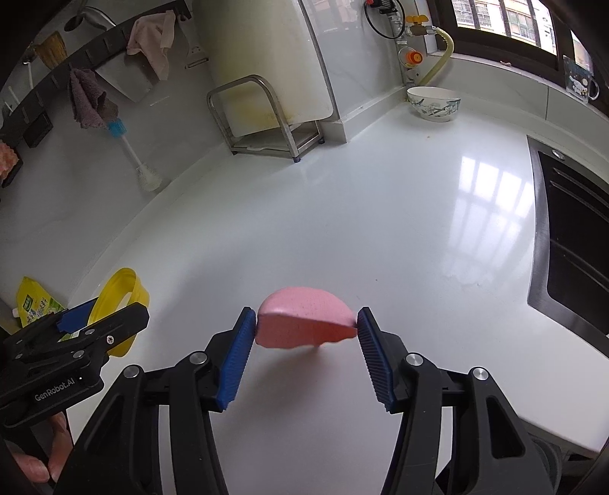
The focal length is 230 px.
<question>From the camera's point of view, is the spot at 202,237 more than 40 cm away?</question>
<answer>Nope</answer>
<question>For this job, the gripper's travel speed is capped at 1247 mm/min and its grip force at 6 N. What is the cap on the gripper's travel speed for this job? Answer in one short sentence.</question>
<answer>The gripper's travel speed is capped at 1247 mm/min.</answer>
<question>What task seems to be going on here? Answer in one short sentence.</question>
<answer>A gripper seems to be holding a pink object over a white kitchen counter, perhaps to move it.</answer>
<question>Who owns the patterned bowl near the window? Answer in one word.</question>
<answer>Unknown</answer>
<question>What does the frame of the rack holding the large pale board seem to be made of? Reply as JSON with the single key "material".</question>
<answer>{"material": "metal"}</answer>
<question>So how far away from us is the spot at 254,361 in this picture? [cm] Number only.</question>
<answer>19</answer>
